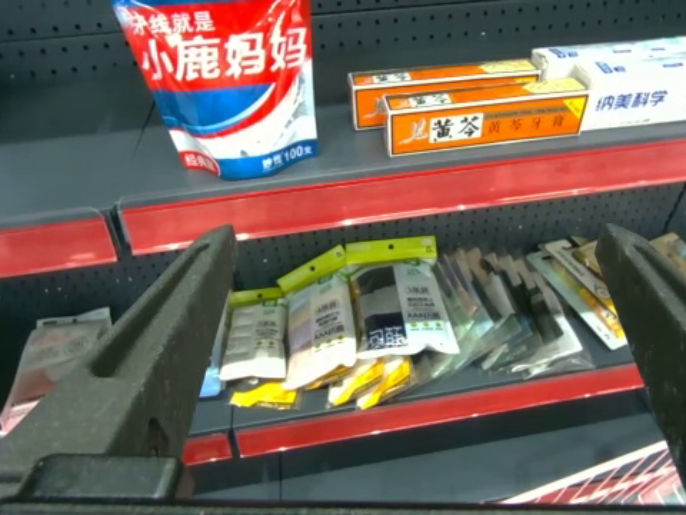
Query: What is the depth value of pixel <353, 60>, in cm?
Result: 61
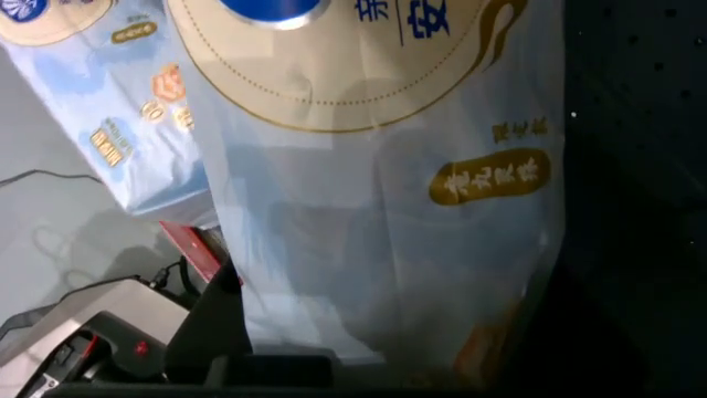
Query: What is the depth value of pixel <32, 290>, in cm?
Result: 109
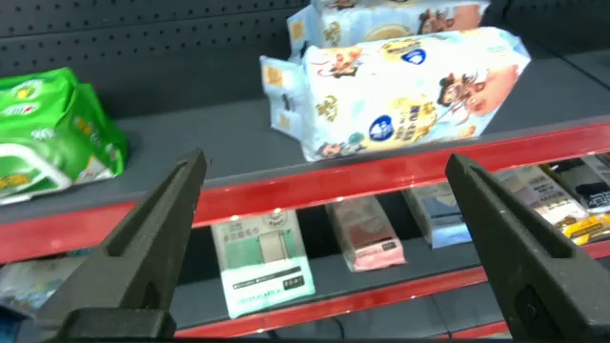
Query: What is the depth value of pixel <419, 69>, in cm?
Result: 28
